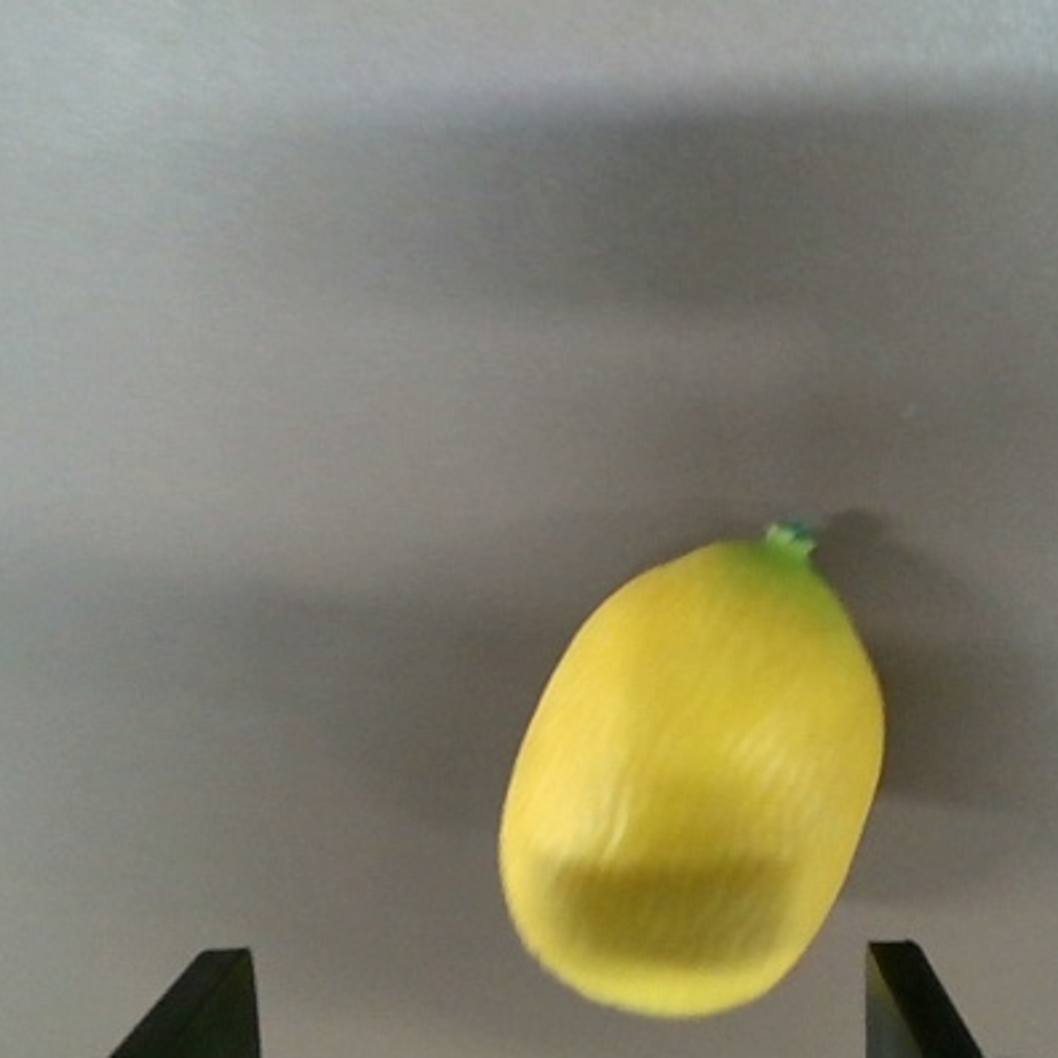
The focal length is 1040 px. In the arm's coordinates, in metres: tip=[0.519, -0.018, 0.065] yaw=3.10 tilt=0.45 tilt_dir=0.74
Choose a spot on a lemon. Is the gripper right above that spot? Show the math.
Lemon: at (693, 778)
Going straight down, the gripper lands at: (574, 937)
Gap right in the image: about 0.017 m
Gap up in the image: about 0.029 m
Image right, in the arm's axes = (cos(yaw), sin(yaw)) = (cos(3.10), sin(3.10)) = (-0.999, 0.042)
Image up, in the arm's axes = (-sin(yaw), cos(yaw)) = (-0.042, -0.999)
Move = gap right * image right + gap up * image up = 0.017 * (-0.999, 0.042) + 0.029 * (-0.042, -0.999) = (-0.018, -0.028) m
Goal = tip + move = (0.519, -0.018) + (-0.018, -0.028) = (0.501, -0.046) m
Length of the move = sqrt((-0.018)^2 + (-0.028)^2) = 0.033 m
Lined up (within 0.02 m)? 0.033 >= 0.02, so no
